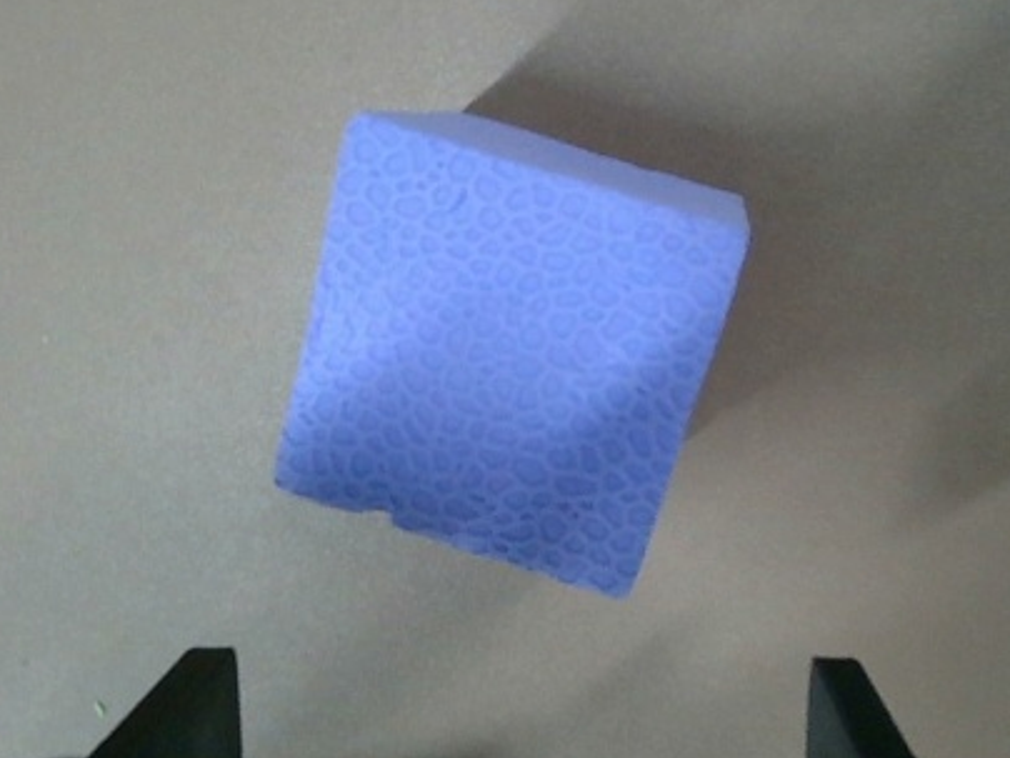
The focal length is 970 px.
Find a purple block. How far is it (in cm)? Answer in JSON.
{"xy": [523, 291], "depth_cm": 13.9}
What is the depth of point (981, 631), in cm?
20.7
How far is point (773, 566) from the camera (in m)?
0.209
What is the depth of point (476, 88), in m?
0.191
